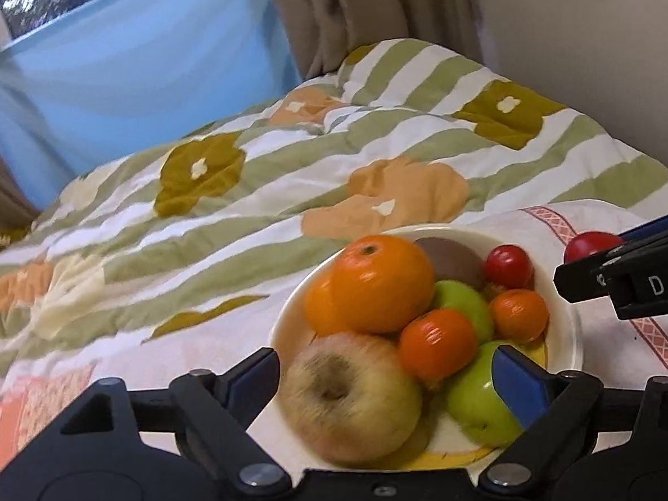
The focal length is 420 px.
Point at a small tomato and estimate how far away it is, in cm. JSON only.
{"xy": [508, 263], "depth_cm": 26.0}
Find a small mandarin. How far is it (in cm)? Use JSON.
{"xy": [438, 344], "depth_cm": 19.9}
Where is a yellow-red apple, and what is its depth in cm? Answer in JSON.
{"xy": [351, 404], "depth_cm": 19.5}
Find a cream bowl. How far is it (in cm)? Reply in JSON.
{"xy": [567, 319], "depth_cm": 23.7}
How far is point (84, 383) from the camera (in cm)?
31.7
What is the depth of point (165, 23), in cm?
107.7
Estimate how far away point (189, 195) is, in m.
0.84
